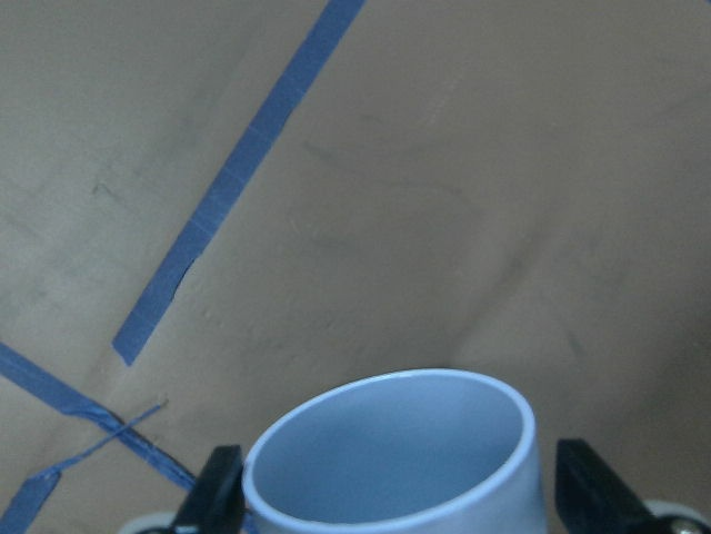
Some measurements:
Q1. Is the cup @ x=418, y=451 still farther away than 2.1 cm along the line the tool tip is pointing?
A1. no

